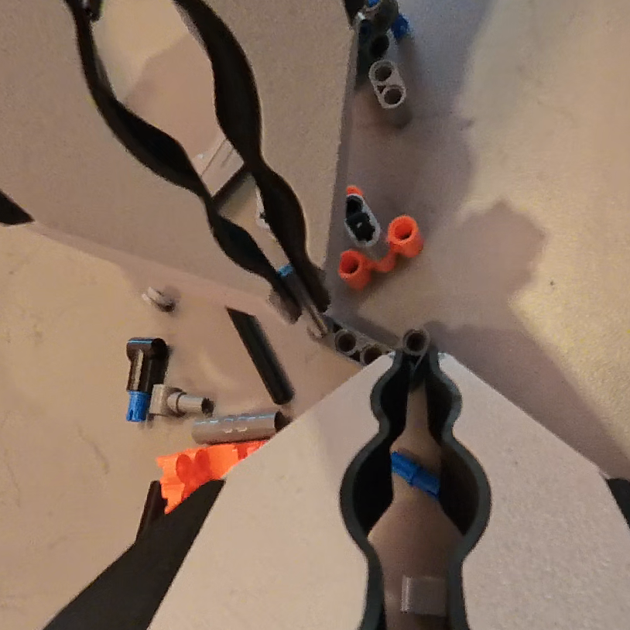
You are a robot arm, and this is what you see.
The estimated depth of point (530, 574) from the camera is 2.8 inches.
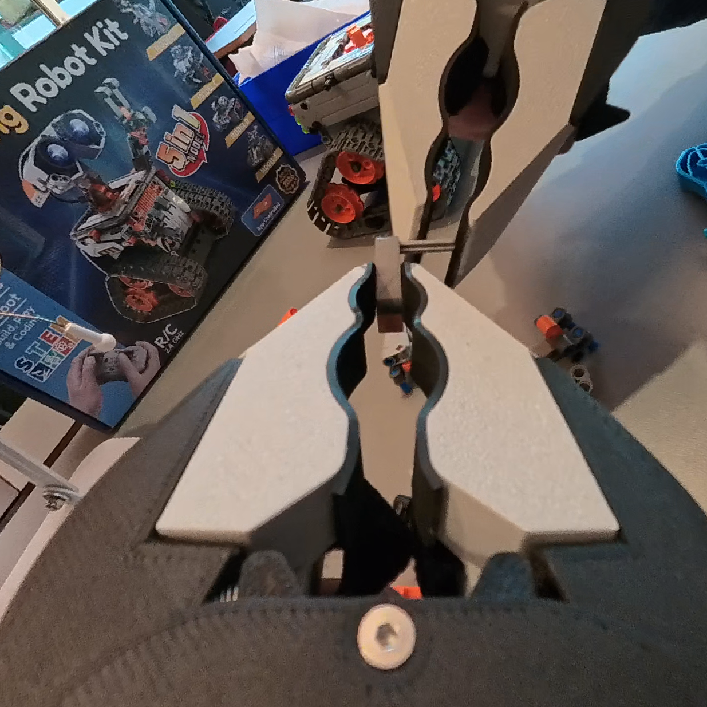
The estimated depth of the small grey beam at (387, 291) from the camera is 5.3 inches.
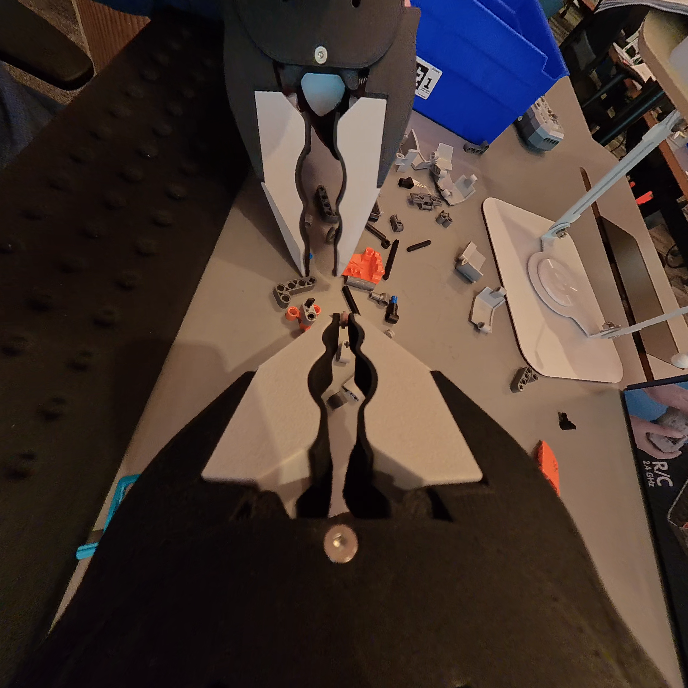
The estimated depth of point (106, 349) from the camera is 5.2 inches.
